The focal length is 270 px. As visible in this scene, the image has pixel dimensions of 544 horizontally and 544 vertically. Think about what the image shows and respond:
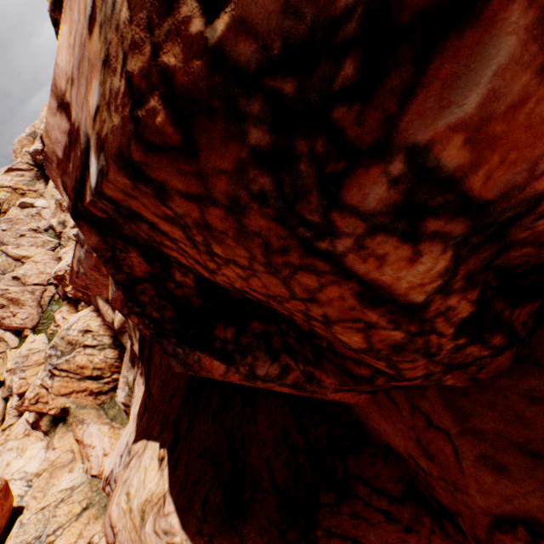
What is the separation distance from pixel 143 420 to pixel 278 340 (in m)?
13.0

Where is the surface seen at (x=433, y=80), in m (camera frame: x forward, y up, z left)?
(1.78, 1.26, -1.06)

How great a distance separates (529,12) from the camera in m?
1.60

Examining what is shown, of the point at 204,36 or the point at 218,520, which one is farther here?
the point at 218,520

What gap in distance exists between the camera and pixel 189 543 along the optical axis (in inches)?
316

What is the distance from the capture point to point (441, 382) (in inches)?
166

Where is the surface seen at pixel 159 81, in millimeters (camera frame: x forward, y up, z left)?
(2146, 1506, 889)

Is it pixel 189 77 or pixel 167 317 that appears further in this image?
pixel 167 317

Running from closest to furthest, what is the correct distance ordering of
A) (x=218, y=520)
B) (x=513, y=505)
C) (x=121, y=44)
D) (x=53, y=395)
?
1. (x=121, y=44)
2. (x=513, y=505)
3. (x=218, y=520)
4. (x=53, y=395)

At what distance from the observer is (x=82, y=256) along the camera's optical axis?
891cm

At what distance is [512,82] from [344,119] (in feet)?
3.48

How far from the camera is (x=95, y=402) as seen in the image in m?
30.6

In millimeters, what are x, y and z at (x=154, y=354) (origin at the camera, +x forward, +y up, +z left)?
(15297, -4661, 6621)

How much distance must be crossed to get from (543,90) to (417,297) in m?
1.84

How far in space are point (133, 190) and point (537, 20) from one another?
344cm

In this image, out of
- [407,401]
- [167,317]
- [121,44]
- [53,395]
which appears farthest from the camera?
[53,395]

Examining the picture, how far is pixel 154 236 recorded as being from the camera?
13.4 ft

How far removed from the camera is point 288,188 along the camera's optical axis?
2301 mm

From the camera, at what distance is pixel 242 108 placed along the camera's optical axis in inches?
80.3

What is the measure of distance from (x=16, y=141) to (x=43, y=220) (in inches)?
758

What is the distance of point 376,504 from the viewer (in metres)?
6.44

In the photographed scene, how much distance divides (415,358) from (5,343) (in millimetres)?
52867

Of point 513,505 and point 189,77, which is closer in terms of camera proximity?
point 189,77
